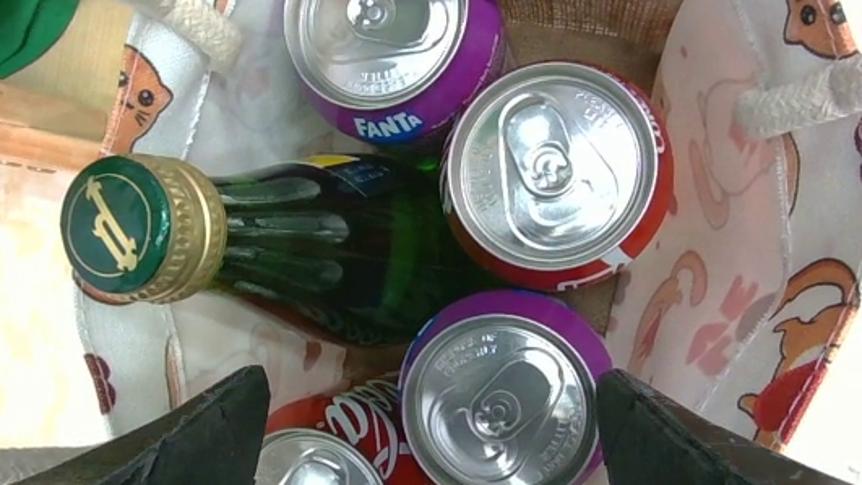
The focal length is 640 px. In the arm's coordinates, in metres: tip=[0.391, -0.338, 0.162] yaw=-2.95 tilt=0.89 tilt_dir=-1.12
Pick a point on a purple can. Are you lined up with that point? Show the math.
Purple can: pixel (502, 370)
Spot straight below the gripper: (465, 372)
Error right in the picture ≈ 0.010 m
Error up in the picture ≈ 0.001 m
Picture right, in the arm's axes = (cos(yaw), sin(yaw)) = (cos(-2.95), sin(-2.95)) = (-0.982, -0.190)
Picture up, in the arm's axes = (-sin(yaw), cos(yaw)) = (0.190, -0.982)
Move = error right * picture right + error up * picture up = 0.010 * (-0.982, -0.190) + 0.001 * (0.190, -0.982) = (-0.010, -0.003) m
Goal = tip + move = (0.391, -0.338) + (-0.010, -0.003) = (0.381, -0.341) m
Length of the move = sqrt((-0.010)^2 + (-0.003)^2) = 0.010 m
Lined up (within 0.02 m)? 0.010 < 0.02, so yes
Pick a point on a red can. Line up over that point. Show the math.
Red can: pixel (559, 158)
Spot straight below the gripper: (465, 372)
Error right in the picture ≈ 0.026 m
Error up in the picture ≈ 0.057 m
Picture right, in the arm's axes = (cos(yaw), sin(yaw)) = (cos(-2.95), sin(-2.95)) = (-0.982, -0.190)
Picture up, in the arm's axes = (-sin(yaw), cos(yaw)) = (0.190, -0.982)
Move = error right * picture right + error up * picture up = 0.026 * (-0.982, -0.190) + 0.057 * (0.190, -0.982) = (-0.015, -0.061) m
Goal = tip + move = (0.391, -0.338) + (-0.015, -0.061) = (0.376, -0.399) m
Length of the move = sqrt((-0.015)^2 + (-0.061)^2) = 0.063 m
Lined up already (within 0.02 m)? 0.063 >= 0.02, so no
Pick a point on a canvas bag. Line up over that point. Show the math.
Canvas bag: pixel (750, 260)
Spot straight below the gripper: (465, 372)
Error right in the picture ≈ 0.074 m
Error up in the picture ≈ 0.030 m
Picture right, in the arm's axes = (cos(yaw), sin(yaw)) = (cos(-2.95), sin(-2.95)) = (-0.982, -0.190)
Picture up, in the arm's axes = (-sin(yaw), cos(yaw)) = (0.190, -0.982)
Move = error right * picture right + error up * picture up = 0.074 * (-0.982, -0.190) + 0.030 * (0.190, -0.982) = (-0.067, -0.044) m
Goal = tip + move = (0.391, -0.338) + (-0.067, -0.044) = (0.324, -0.382) m
Length of the move = sqrt((-0.067)^2 + (-0.044)^2) = 0.080 m
Lined up already (within 0.02 m)? 0.080 >= 0.02, so no
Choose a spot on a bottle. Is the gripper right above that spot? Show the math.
Bottle: pixel (340, 244)
Spot straight below the gripper: (465, 372)
Error right in the picture ≈ -0.031 m
Error up in the picture ≈ 0.036 m
Picture right, in the arm's axes = (cos(yaw), sin(yaw)) = (cos(-2.95), sin(-2.95)) = (-0.982, -0.190)
Picture up, in the arm's axes = (-sin(yaw), cos(yaw)) = (0.190, -0.982)
Move = error right * picture right + error up * picture up = -0.031 * (-0.982, -0.190) + 0.036 * (0.190, -0.982) = (0.037, -0.029) m
Goal = tip + move = (0.391, -0.338) + (0.037, -0.029) = (0.428, -0.367) m
Length of the move = sqrt(0.037^2 + (-0.029)^2) = 0.047 m
Lined up (within 0.02 m)? 0.047 >= 0.02, so no
